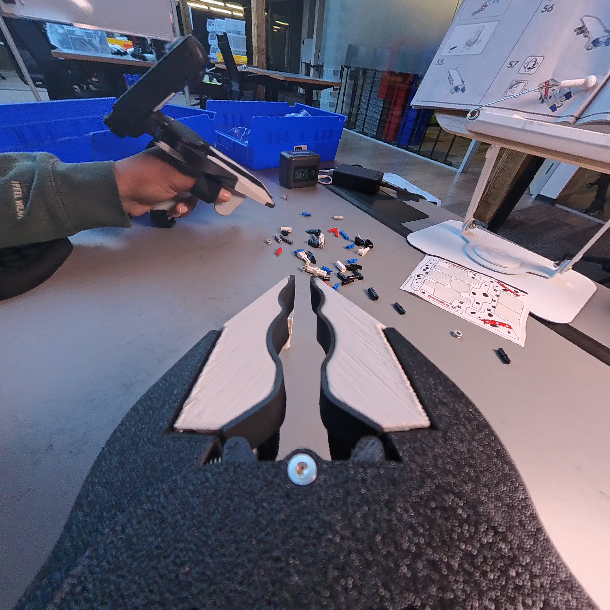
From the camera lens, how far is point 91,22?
1.569m

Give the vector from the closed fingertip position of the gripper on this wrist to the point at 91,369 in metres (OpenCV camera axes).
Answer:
(-0.166, 0.065, 0.047)

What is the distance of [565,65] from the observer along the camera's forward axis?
0.254 meters

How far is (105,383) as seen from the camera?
19.3 centimetres

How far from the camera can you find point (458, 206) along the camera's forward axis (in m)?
2.488

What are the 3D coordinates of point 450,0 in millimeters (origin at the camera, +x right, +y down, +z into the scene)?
(1759, -3665, 3083)

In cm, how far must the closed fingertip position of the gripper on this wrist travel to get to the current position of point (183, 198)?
28.3

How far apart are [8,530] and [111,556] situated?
0.557 ft

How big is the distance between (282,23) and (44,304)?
7.196 m

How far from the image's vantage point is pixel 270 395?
0.233 ft

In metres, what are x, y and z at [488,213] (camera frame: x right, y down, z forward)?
(1.571, -0.782, 2.192)

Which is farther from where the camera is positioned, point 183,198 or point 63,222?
point 183,198

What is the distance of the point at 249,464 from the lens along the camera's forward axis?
53 mm

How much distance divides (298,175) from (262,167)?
0.133 metres

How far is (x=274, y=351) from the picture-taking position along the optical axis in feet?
0.310

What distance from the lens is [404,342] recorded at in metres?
0.090

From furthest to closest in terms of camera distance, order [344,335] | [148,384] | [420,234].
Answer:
[420,234] > [148,384] > [344,335]

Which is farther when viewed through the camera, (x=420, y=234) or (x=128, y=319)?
(x=420, y=234)

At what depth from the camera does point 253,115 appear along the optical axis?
2.285ft

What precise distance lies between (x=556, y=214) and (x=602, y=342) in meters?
3.360

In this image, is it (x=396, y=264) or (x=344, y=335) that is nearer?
(x=344, y=335)

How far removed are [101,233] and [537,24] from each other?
1.824 ft

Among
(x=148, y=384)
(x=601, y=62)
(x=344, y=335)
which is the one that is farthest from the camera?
(x=601, y=62)

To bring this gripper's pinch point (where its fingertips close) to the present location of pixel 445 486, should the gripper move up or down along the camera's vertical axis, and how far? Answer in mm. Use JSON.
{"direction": "down", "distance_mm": 49}

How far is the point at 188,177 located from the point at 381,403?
33.6 cm

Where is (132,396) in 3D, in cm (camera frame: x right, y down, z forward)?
(-12.7, 6.7, 18.8)

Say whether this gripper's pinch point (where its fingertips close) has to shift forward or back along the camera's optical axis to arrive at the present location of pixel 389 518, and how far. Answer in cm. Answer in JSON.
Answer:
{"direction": "back", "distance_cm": 10.7}
